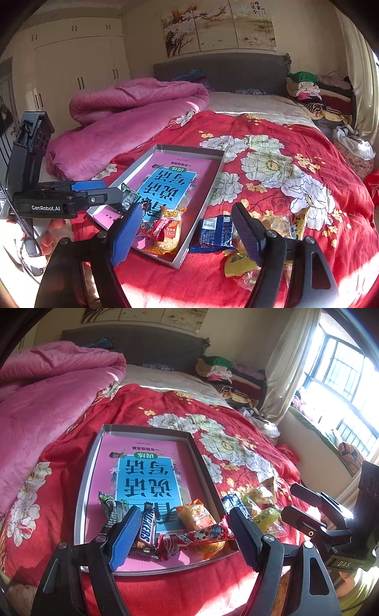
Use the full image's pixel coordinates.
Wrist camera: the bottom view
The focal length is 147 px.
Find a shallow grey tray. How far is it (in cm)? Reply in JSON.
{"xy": [204, 471], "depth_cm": 30.0}
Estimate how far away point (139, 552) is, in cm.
16.2
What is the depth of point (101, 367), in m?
0.56
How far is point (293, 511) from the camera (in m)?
0.11
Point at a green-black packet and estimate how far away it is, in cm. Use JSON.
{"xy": [111, 512], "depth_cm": 16.7}
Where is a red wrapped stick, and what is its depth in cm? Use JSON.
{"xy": [204, 535], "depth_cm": 16.9}
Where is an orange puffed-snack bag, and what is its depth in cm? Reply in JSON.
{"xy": [197, 514], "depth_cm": 21.6}
